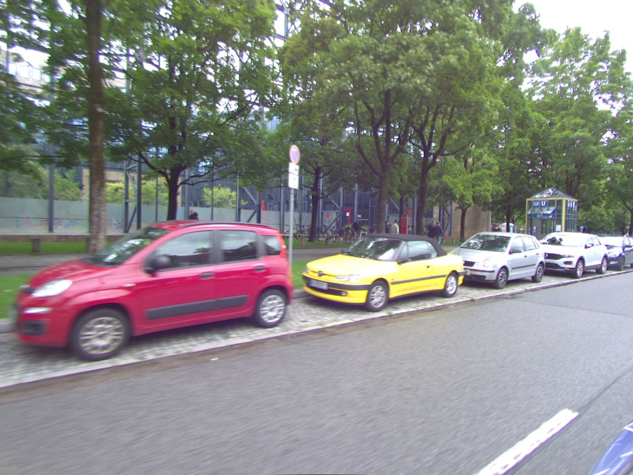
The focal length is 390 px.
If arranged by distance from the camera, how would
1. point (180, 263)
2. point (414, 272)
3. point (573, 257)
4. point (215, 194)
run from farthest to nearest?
point (215, 194) → point (573, 257) → point (414, 272) → point (180, 263)

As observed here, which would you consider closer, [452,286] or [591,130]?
[452,286]

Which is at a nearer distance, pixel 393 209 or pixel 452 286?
pixel 452 286

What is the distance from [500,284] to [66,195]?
28643 mm

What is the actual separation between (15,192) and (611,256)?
109 ft

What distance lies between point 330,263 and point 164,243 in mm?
3427

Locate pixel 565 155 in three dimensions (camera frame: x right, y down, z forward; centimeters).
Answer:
(2032, -646, 3177)

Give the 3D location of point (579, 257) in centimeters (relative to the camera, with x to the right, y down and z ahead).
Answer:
(902, 67, 1334)

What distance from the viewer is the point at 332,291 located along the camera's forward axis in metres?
7.24

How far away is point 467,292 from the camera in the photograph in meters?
9.44

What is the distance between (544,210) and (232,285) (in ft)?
88.6

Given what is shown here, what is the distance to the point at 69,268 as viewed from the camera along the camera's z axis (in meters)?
4.59

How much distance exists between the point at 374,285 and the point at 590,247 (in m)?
11.2

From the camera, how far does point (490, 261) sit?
10.3 metres

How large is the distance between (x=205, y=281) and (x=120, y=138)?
600 inches

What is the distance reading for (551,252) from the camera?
540 inches

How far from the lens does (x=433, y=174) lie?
24.4 m

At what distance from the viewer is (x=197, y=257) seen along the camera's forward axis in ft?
19.3

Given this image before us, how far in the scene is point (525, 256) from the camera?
11.1 meters

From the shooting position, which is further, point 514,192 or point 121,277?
point 514,192

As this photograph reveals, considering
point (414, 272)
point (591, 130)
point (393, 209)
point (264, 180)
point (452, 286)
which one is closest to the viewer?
point (414, 272)

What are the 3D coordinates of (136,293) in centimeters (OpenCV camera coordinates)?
(-210, 63, 462)

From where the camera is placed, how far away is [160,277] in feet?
15.8
